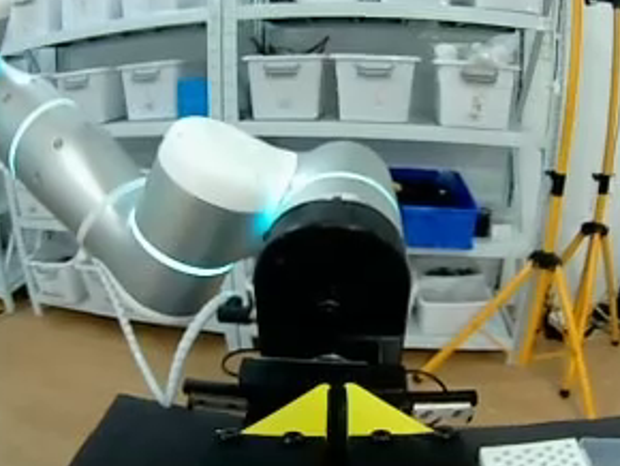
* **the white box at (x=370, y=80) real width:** 0.24m.
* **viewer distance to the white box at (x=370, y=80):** 1.45m.
